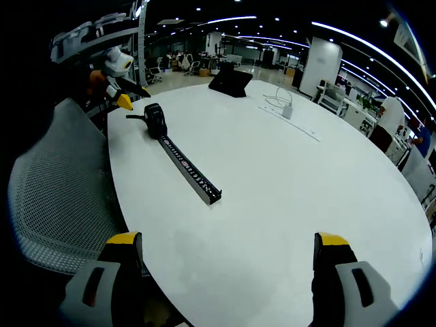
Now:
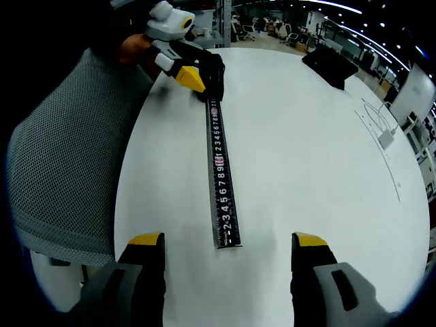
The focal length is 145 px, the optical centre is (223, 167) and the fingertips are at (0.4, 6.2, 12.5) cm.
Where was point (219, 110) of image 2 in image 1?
[169, 140]
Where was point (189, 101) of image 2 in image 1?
[145, 140]
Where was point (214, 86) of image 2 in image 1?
[154, 125]
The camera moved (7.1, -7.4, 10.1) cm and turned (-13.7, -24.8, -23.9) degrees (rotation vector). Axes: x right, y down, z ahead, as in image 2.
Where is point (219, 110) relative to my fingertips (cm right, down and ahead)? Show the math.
In image 1: (169, 140)
Lens distortion: too large to triangulate
Depth ≈ 22.8 cm
Right of the camera ≈ -0.7 cm
Down from the camera ≈ -9.5 cm
Offset = (right, down, depth) − fingertips = (-0.7, -9.5, 22.8) − (0.4, 6.2, 12.5) = (-1.1, -15.7, 10.3) cm
Would closing now pinch that exact spot? no
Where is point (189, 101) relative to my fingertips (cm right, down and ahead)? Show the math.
In image 1: (145, 140)
Lens distortion: too large to triangulate
Depth ≈ 26.3 cm
Right of the camera ≈ -6.9 cm
Down from the camera ≈ -13.3 cm
Offset = (right, down, depth) − fingertips = (-6.9, -13.3, 26.3) − (0.4, 6.2, 12.5) = (-7.3, -19.5, 13.8) cm
Would closing now pinch that exact spot? no
